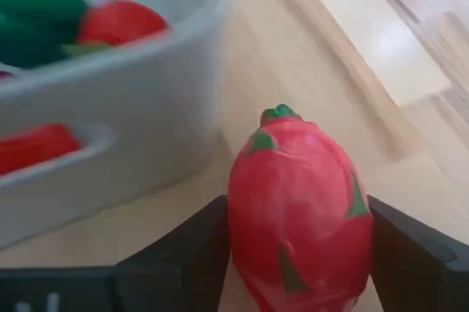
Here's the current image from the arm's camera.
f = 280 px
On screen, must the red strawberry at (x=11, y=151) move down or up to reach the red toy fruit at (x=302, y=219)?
Down
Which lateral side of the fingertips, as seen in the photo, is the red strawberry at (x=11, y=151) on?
Left
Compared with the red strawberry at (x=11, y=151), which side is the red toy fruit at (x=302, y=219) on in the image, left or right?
Right
